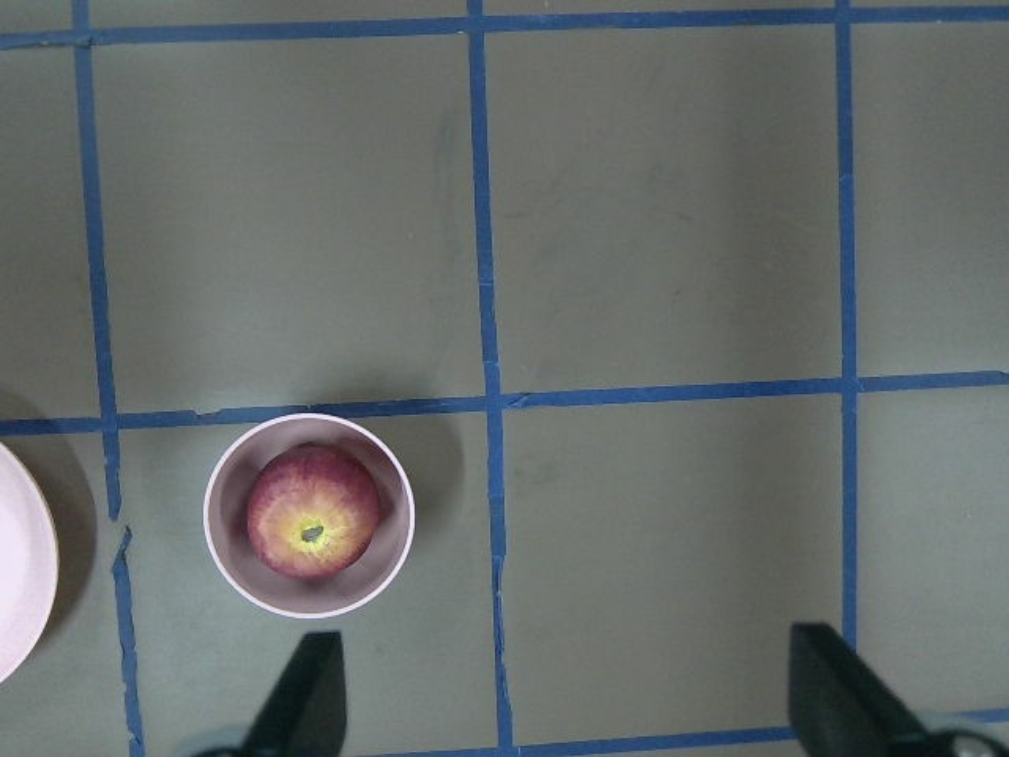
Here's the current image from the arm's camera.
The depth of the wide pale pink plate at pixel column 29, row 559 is 462 millimeters.
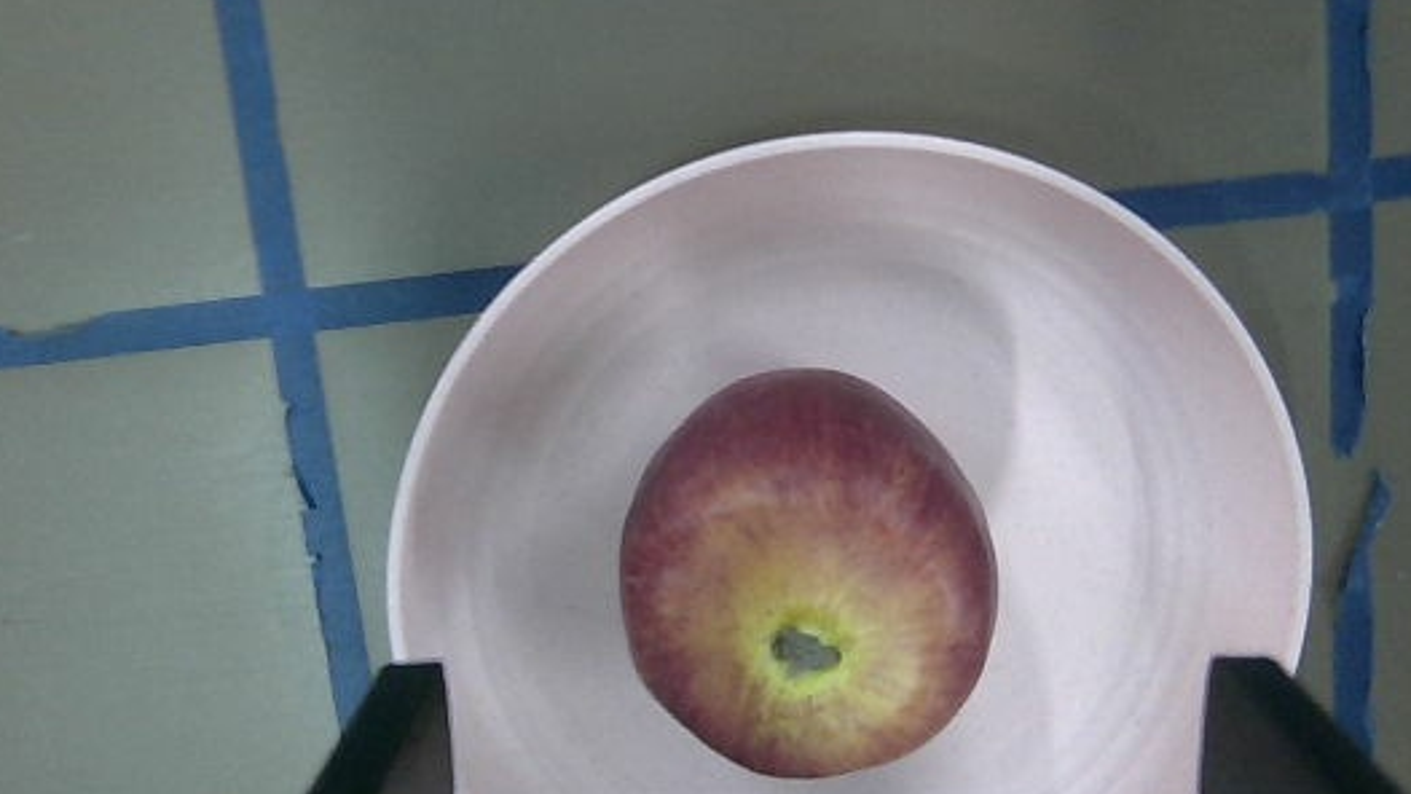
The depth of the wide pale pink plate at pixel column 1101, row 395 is 276 millimeters.
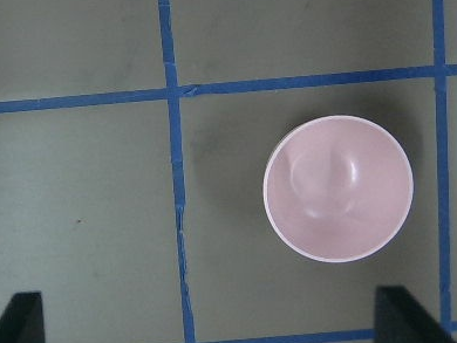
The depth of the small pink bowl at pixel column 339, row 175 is 486 millimeters.
